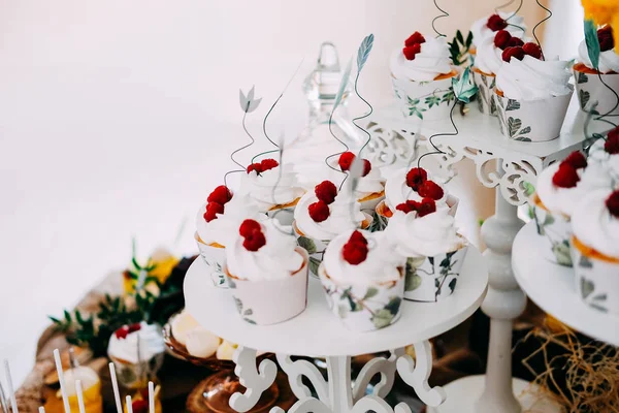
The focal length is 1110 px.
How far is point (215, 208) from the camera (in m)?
0.99
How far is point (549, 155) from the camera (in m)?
1.02
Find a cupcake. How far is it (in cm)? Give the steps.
Position in the image: (562, 201)
Edges: (543, 255), (581, 154)
Apparent size = sqrt((581 - 543)^2 + (255 - 154)^2) = 108 px
Real size ≈ 8.6 cm
Distance = focal length * real size / apparent size = 1110 * 8.6 / 108 = 88.4 cm
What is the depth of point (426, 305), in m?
0.97
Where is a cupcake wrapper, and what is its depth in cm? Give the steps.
Position in the image: (363, 303)
Edges: (326, 295), (400, 309)
Apparent size = sqrt((400 - 326)^2 + (309 - 295)^2) = 75 px
Real size ≈ 6.3 cm
Distance = focal length * real size / apparent size = 1110 * 6.3 / 75 = 93.2 cm
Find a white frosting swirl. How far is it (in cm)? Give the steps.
Position in the image: (366, 268)
Edges: (323, 259), (402, 262)
Apparent size = sqrt((402 - 323)^2 + (262 - 259)^2) = 79 px
Real size ≈ 6.6 cm
Distance = focal length * real size / apparent size = 1110 * 6.6 / 79 = 92.7 cm
